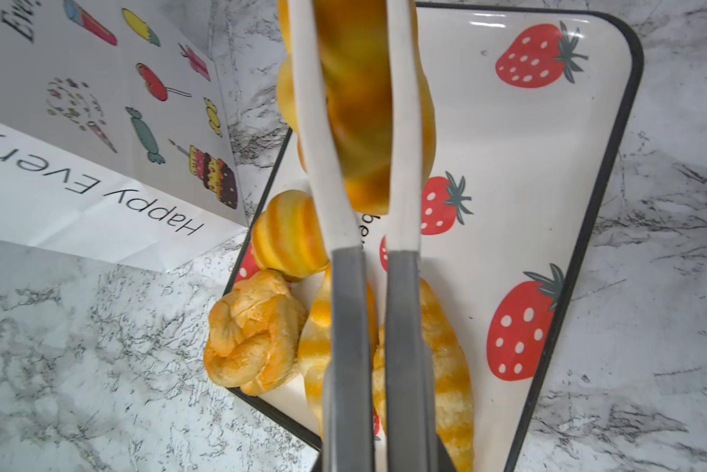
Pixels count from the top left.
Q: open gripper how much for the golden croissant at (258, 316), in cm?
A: roughly 7 cm
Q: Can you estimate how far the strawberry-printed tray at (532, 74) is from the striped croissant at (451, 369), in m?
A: roughly 0.22 m
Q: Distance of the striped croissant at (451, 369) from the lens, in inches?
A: roughly 8 in
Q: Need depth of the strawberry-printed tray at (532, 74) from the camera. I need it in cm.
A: roughly 26 cm
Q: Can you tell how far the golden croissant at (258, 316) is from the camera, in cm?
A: roughly 25 cm
